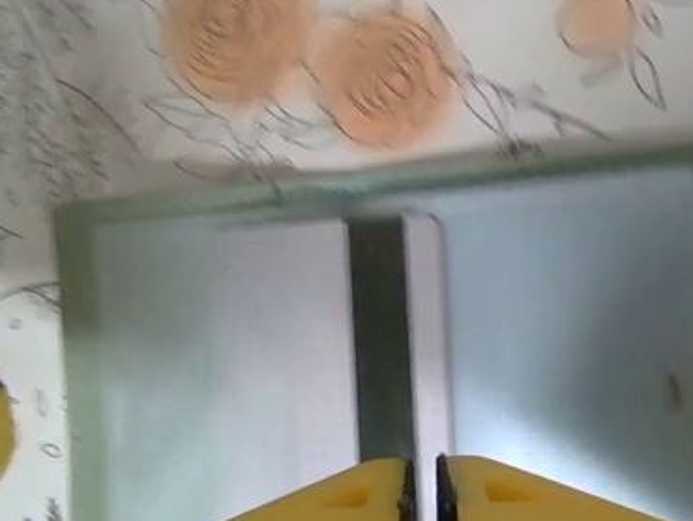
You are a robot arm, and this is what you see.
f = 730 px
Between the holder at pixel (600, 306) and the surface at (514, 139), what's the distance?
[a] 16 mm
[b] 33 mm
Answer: [b]
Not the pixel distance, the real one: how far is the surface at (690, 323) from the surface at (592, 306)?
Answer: 16 mm
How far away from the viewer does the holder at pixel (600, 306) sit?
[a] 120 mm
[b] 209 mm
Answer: [a]
